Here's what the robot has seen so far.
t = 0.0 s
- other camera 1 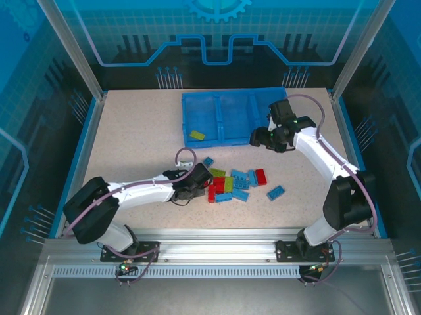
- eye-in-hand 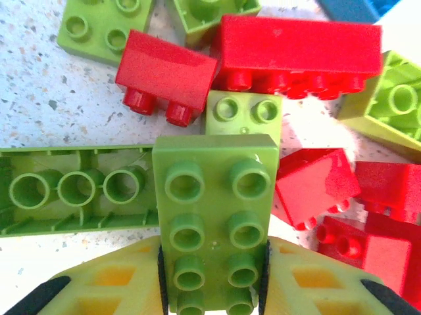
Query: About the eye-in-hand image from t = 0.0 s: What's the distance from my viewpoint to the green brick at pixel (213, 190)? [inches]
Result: 2.7 inches
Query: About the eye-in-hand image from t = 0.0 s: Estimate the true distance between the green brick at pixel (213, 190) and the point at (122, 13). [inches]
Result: 3.3 inches
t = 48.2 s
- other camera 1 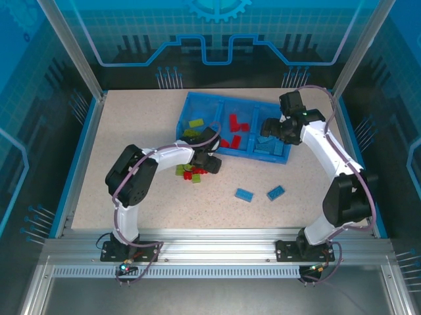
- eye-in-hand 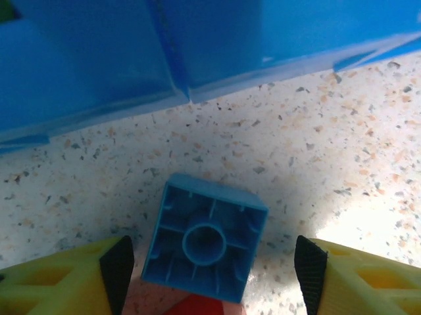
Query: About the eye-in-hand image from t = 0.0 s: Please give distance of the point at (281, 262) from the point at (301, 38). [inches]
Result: 3.1 inches
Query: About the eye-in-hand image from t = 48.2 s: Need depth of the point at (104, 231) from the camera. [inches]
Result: 3.9 inches
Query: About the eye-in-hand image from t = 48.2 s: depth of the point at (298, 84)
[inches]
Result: 3.7 inches
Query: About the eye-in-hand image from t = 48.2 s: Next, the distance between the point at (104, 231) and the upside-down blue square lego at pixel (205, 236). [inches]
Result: 1.6 inches
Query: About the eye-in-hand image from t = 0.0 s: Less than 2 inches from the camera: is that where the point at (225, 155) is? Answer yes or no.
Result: No
